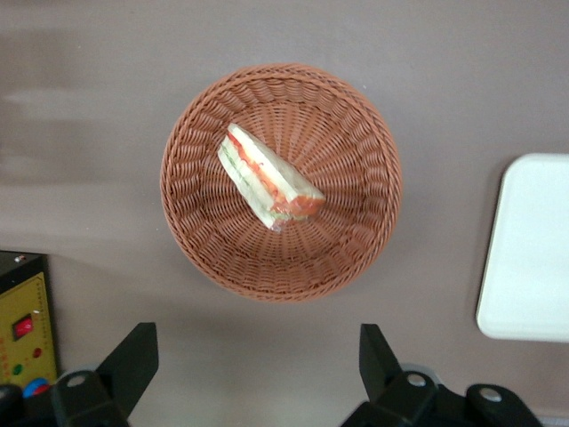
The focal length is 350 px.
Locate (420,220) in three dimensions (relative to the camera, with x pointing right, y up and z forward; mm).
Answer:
(185, -3, 475)

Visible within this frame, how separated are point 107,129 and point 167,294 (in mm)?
250

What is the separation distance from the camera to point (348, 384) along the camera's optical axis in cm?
54.8

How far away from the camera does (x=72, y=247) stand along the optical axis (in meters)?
0.509

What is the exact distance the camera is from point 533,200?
460mm

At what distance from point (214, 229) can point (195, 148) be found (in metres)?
0.114

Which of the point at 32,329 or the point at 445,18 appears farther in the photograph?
the point at 32,329

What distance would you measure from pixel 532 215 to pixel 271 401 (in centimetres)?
48.0

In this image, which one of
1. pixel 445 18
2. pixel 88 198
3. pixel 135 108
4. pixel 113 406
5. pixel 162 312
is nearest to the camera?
pixel 113 406

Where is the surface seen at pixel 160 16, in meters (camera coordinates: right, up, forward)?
(-0.157, 0.251, 0.426)

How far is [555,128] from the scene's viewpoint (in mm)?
438

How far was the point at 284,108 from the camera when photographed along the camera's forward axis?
17.02 inches

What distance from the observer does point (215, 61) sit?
0.436m

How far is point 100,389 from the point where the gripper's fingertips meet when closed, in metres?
0.075

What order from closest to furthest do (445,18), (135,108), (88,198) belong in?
(445,18), (135,108), (88,198)

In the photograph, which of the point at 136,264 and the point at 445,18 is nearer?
the point at 445,18

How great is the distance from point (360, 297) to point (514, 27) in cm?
39.5

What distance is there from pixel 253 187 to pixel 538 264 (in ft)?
1.369

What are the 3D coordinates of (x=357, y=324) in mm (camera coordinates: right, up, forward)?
(107, -160, 521)

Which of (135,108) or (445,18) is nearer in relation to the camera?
(445,18)

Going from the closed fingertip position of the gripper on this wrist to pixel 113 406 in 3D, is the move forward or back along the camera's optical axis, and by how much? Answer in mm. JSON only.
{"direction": "back", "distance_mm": 77}

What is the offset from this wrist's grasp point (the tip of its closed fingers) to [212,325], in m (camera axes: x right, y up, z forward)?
(-0.102, -0.113, 0.369)

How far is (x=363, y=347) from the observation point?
0.457ft

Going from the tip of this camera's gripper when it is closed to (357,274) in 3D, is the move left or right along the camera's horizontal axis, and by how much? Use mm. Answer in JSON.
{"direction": "right", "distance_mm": 103}

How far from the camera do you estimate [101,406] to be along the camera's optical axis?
87 millimetres

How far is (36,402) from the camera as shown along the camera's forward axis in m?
0.102

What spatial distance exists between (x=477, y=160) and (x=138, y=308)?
533 mm
